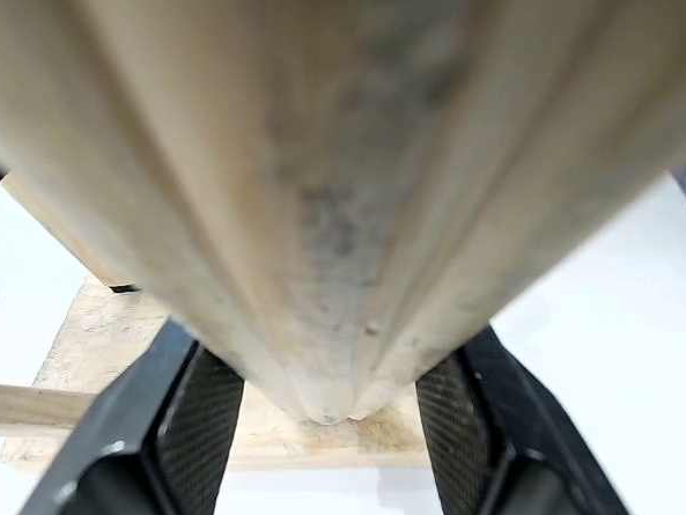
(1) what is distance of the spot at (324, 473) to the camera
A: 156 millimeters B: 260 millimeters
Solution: A
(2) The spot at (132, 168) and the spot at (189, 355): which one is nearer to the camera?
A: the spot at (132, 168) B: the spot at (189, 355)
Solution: A
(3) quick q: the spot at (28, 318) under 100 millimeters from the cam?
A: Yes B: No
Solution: B
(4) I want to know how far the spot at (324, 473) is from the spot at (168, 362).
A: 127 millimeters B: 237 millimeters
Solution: A
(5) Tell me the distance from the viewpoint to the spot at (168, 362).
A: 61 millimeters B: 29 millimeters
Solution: A
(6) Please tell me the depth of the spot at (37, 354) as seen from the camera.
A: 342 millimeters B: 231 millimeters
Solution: B
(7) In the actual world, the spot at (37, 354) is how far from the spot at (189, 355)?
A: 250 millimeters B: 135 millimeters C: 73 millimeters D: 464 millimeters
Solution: A
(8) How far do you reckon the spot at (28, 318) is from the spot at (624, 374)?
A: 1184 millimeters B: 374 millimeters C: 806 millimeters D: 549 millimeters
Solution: B
